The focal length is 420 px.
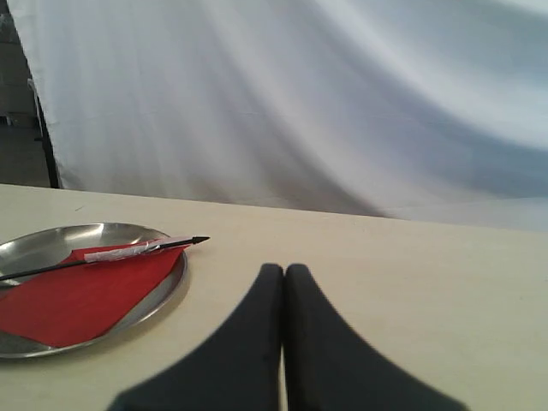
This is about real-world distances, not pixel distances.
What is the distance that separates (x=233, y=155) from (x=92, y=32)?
1.535 feet

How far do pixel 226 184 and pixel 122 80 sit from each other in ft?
1.265

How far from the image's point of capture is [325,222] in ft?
2.353

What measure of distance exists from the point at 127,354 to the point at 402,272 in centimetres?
35.7

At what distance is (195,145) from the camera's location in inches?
45.30

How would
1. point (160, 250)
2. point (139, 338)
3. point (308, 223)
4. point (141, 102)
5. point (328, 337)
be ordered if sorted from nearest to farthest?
point (328, 337) → point (139, 338) → point (160, 250) → point (308, 223) → point (141, 102)

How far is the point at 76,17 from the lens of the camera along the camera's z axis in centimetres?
107.1

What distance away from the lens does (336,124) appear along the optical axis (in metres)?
1.010

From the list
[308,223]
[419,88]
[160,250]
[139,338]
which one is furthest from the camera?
[419,88]

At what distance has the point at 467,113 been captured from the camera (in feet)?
2.995

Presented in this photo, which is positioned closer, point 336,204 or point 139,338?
point 139,338

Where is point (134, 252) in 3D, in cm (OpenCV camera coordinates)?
(-18.3, 8.4, 56.0)

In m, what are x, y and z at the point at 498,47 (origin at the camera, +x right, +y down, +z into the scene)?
(0.454, -0.283, 0.856)

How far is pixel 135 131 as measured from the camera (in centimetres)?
118.4

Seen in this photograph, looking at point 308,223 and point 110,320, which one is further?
point 308,223

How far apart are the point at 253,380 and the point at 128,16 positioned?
1131 millimetres

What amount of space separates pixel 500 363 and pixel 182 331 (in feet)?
1.045

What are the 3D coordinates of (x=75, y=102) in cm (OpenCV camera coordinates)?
(-55.3, -24.2, 119.4)

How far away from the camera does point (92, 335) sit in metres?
0.427

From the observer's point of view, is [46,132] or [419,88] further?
[46,132]

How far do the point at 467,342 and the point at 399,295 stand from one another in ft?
0.307

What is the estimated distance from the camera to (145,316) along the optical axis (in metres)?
0.442

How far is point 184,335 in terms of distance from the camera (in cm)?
43.8
